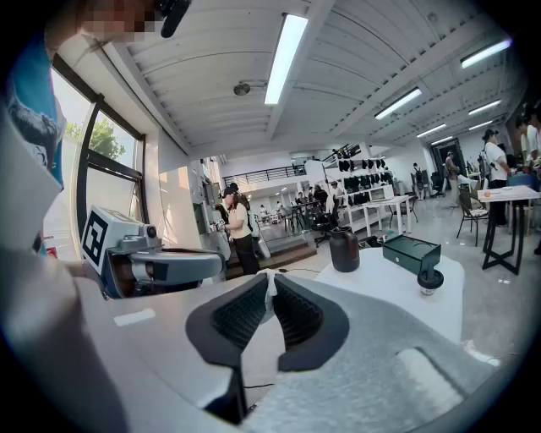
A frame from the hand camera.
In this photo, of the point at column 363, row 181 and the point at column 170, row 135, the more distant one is the point at column 363, row 181.
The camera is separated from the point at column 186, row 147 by 7 ft.
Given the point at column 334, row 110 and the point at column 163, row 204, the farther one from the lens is the point at column 334, row 110.
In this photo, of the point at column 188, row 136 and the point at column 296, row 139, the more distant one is the point at column 296, row 139.
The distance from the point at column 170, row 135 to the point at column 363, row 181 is 14 ft.
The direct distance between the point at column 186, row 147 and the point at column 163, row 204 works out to 5 ft.
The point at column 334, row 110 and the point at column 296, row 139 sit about 4 ft from each other.
